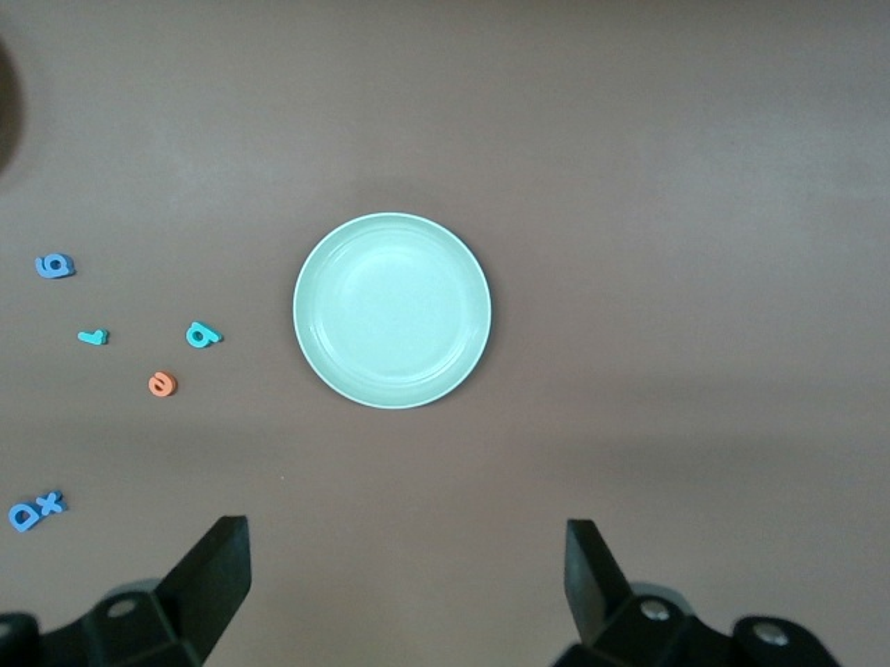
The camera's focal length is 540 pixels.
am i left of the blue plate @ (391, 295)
No
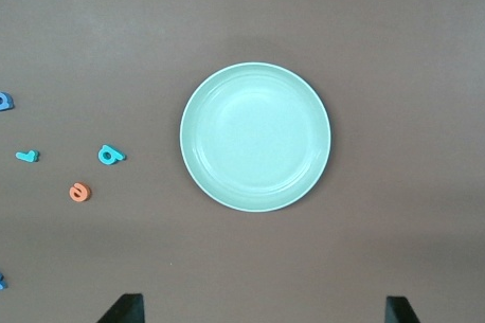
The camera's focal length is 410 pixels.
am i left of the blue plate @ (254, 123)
No
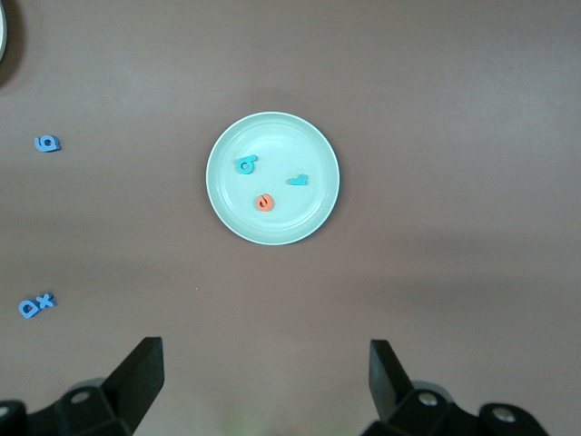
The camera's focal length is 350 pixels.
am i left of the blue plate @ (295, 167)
Yes
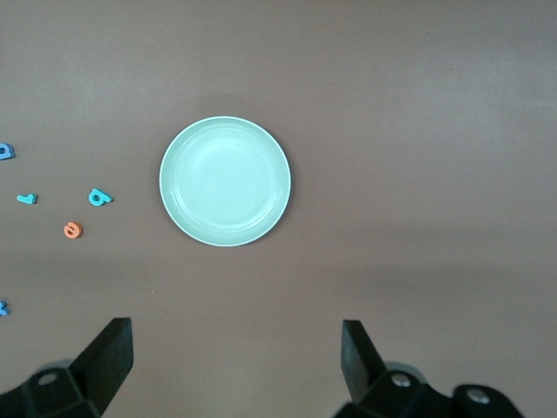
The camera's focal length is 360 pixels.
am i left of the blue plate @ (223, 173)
No
